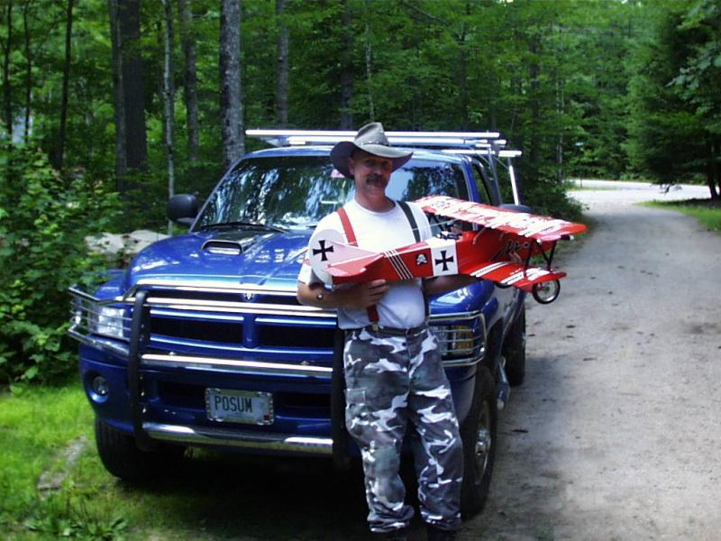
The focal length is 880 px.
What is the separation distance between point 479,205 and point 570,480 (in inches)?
83.9

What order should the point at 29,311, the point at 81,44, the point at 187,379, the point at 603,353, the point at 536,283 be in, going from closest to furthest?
the point at 536,283
the point at 187,379
the point at 29,311
the point at 603,353
the point at 81,44

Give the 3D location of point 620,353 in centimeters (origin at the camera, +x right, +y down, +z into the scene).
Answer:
(259, 83, 874)

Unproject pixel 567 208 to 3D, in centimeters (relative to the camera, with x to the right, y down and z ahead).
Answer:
(515, -154, 2189)

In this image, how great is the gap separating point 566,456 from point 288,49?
14.0m

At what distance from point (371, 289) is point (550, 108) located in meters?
16.1

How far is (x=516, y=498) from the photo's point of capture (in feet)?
17.1

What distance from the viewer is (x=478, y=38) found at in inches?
639

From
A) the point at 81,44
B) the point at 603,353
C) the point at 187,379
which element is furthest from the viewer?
the point at 81,44

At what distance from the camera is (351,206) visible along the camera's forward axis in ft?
13.1

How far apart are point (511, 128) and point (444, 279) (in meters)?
14.8

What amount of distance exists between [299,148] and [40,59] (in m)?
18.0

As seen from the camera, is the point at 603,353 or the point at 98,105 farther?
the point at 98,105

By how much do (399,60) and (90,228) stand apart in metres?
10.1

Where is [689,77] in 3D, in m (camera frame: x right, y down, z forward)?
(5.67, -3.31, 15.13)

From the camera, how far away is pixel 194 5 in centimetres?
1571

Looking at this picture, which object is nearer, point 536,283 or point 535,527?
point 536,283

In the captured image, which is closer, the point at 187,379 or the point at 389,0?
the point at 187,379

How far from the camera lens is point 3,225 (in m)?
7.25

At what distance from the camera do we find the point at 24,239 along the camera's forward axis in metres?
7.50

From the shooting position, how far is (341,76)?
18047 millimetres

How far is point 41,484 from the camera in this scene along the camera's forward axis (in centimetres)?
531

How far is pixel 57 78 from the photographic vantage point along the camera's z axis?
24953mm
